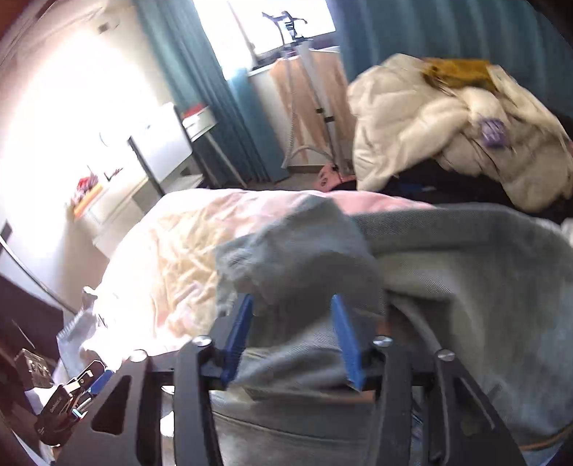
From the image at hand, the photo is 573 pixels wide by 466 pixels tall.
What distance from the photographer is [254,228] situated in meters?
0.354

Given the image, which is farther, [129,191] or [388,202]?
[129,191]

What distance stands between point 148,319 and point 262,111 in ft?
4.708

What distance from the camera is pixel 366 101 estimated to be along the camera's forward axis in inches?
25.18

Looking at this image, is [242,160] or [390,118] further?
[242,160]

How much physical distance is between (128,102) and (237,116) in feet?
2.827

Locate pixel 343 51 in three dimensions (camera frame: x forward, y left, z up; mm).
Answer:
(776, -265, 867)

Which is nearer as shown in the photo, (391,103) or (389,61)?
(391,103)

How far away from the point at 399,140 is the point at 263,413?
0.727 meters

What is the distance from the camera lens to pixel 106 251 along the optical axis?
0.917 meters

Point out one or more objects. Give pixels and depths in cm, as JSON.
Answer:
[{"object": "cream padded jacket", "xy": [431, 134], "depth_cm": 50.3}, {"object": "bed", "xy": [168, 258], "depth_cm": 39.2}]

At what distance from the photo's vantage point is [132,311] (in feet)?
1.096

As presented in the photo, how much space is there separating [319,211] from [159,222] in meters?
0.426

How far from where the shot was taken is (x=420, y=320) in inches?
6.02

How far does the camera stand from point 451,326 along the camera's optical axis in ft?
0.444

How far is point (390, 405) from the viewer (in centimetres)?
4.4

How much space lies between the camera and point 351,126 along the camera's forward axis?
105.8 cm

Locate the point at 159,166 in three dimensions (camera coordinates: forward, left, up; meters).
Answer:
(0.967, 0.647, 0.341)
